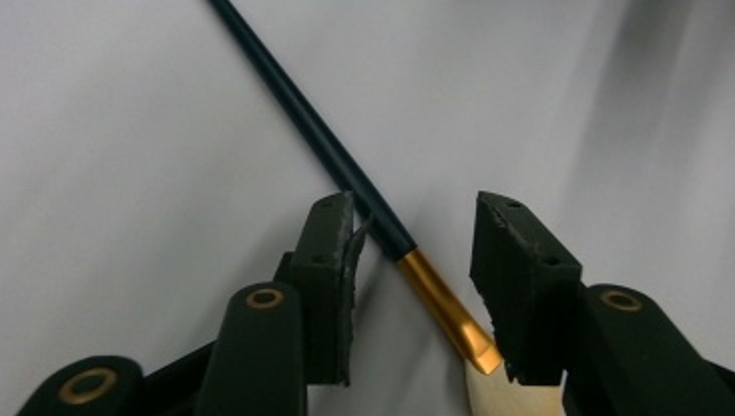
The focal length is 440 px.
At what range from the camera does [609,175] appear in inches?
5.18

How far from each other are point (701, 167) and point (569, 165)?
1.81 inches

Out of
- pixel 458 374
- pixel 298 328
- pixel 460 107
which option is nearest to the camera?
pixel 298 328

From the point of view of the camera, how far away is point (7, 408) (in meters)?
0.100

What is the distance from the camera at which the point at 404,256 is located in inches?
4.50

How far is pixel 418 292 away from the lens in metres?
0.114

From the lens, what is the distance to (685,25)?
5.98 inches

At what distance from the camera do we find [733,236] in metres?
0.131

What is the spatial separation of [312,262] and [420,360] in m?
0.055

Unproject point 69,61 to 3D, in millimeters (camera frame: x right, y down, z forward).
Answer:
(-85, -42, 124)

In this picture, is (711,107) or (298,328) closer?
(298,328)

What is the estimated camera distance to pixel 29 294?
4.18 inches

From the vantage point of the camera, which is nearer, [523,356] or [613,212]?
[523,356]

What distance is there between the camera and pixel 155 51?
0.127 m

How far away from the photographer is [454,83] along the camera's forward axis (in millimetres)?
135

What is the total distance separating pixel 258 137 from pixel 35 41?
0.070 metres

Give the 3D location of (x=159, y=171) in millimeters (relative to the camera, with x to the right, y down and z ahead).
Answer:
(-56, -10, 118)

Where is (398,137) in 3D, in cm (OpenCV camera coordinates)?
(0.9, -2.1, 12.7)

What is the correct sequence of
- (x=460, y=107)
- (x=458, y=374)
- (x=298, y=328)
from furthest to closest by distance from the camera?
1. (x=460, y=107)
2. (x=458, y=374)
3. (x=298, y=328)

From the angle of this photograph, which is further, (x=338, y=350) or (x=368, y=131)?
(x=368, y=131)

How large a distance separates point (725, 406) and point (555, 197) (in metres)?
0.085

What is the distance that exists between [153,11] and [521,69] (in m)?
0.116

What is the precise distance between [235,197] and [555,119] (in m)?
0.099
